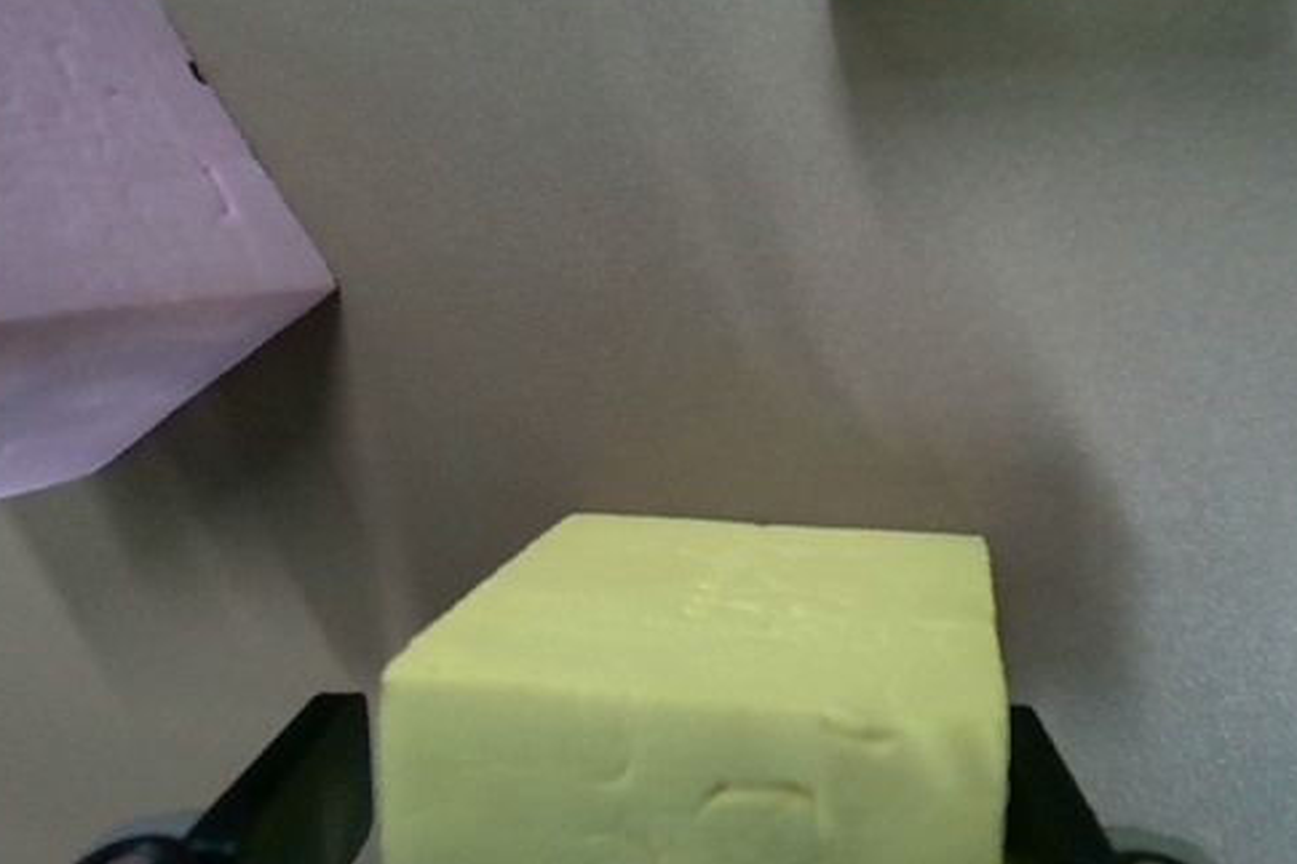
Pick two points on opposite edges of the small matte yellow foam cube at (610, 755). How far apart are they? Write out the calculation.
Real size ≈ 6.0 cm
Edge pixels: (381, 755), (1004, 755)
Apparent size = 1004 - 381 = 623 px
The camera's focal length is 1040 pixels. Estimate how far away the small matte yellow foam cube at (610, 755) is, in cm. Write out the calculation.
Distance from the camera = focal length * real size / apparent size = 1040 * 6.0 / 623 = 10.0 cm
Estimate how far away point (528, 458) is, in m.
0.161
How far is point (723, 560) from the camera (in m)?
0.138
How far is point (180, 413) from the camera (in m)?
0.171
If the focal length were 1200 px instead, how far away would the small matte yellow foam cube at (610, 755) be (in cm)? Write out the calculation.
Distance from the camera = focal length * real size / apparent size = 1200 * 6.0 / 623 = 11.6 cm
